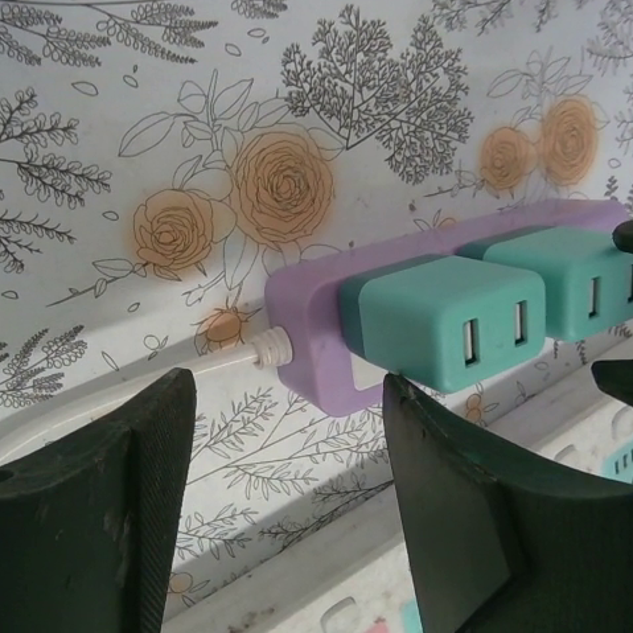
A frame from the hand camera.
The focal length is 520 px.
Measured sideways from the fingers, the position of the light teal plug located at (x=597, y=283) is 9.0 cm to the right.
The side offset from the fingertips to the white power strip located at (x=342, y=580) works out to 2.2 cm to the right.
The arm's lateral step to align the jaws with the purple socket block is 0.4 cm to the right.
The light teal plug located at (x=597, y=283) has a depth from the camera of 15.0 cm.
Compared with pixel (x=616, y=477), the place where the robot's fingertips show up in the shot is higher.
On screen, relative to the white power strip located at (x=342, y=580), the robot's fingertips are higher.
